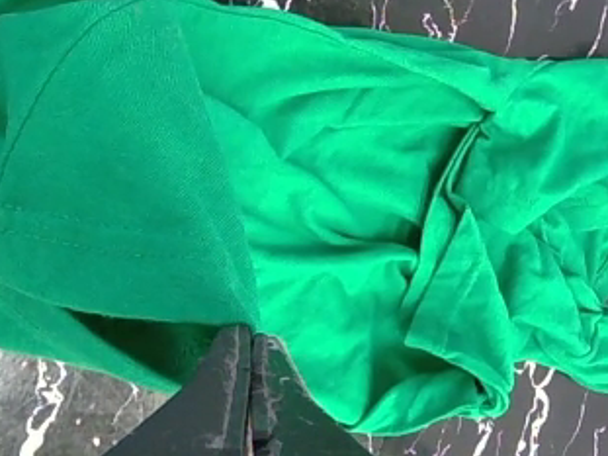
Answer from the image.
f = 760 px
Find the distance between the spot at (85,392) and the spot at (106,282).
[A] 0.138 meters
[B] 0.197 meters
[B]

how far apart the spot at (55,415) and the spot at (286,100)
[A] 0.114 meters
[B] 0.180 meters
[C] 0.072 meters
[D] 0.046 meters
[B]

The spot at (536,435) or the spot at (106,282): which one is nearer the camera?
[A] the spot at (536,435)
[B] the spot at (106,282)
[B]

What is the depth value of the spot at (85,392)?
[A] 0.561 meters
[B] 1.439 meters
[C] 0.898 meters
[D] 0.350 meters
[D]

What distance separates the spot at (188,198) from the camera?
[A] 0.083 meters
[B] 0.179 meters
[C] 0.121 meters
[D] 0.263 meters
[B]

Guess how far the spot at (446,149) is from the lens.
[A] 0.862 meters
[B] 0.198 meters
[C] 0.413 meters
[C]

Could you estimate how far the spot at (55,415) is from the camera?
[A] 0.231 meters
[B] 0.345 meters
[B]

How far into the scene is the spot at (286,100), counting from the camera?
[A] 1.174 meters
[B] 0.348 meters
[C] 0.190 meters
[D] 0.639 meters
[B]

